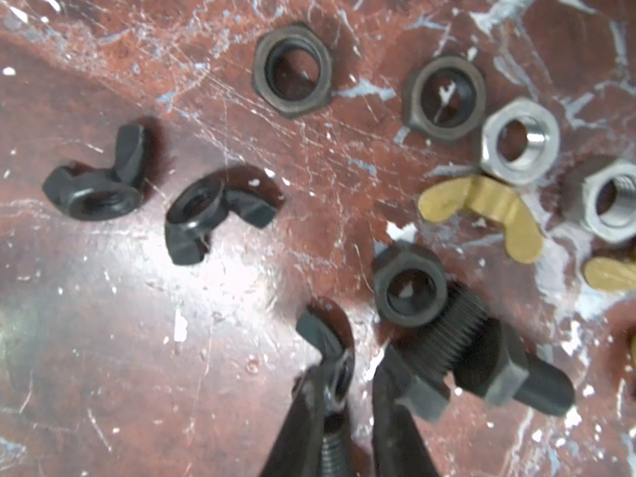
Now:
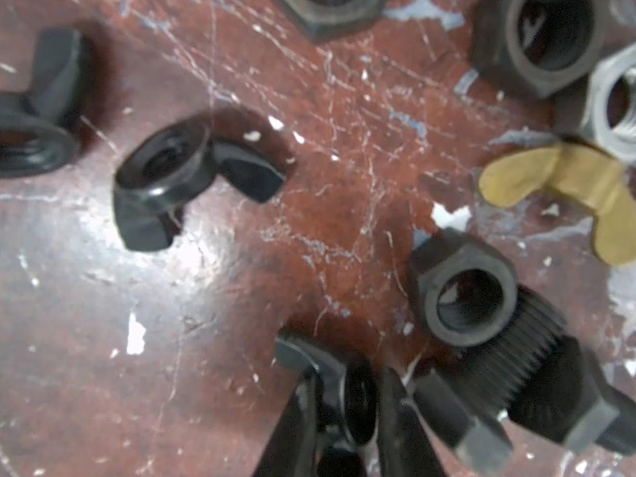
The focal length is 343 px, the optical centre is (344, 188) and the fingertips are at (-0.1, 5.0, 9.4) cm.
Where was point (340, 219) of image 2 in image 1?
[319, 237]
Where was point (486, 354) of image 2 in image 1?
[429, 333]
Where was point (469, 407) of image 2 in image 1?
[415, 371]
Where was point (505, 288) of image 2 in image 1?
[437, 282]
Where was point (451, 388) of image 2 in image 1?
[402, 358]
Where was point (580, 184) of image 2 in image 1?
[486, 204]
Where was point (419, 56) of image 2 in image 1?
[366, 120]
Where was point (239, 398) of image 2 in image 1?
[255, 374]
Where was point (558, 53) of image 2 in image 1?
[461, 112]
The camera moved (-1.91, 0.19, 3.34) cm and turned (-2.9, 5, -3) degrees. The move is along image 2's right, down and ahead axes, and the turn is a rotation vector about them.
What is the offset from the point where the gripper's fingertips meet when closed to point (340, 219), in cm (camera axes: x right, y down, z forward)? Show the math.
In image 1: (319, 237)
Lens distortion: small
With the camera's turn undone = (319, 237) rotated by (2.9, -5, 3) degrees = (287, 218)
Disparity in x = 287 - 340 = -53 px
Pixels from centre = 287 - 344 = -57 px
Depth = (focal length * move right - pixels from centre * move ahead) / disparity = (343 * (-1.91) - (-57) * 3.34) / (-53) = (-655.13 - (-190.38)) / (-53) = -464.75 / (-53) = 8.8 cm
Right of the camera = (x - centre x) * depth / focal length = (340 - 344) * 8.8 / 343 = -0.1 cm
Down from the camera = (y - centre y) * depth / focal length = (219 - 188) * 8.8 / 343 = 0.8 cm
From the fingertips = (right, down, depth) - fingertips = (-0.1, 0.8, 8.8) - (-0.1, 5.0, 9.4) = (0.0, -4.2, -0.6) cm
Between the fingers? no
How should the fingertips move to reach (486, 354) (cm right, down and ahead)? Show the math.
In image 1: (429, 333)
Lens distortion: small
With the camera's turn undone = (429, 333) rotated by (2.9, -5, 3) degrees = (390, 314)
Disparity in x = 390 - 486 = -96 px
Pixels from centre = 390 - 344 = 46 px
Depth = (focal length * move right - pixels from centre * move ahead) / disparity = (343 * (-1.91) - 46 * 3.34) / (-96) = (-655.13 - 153.64) / (-96) = -808.77 / (-96) = 8.4 cm
Right of the camera ~ 3.5 cm
Down from the camera ~ 3.8 cm
From the fingertips = (right, down, depth) - fingertips = (3.5, 3.8, 8.4) - (-0.1, 5.0, 9.4) = (3.6, -1.2, -1.0) cm
Between the fingers? maybe
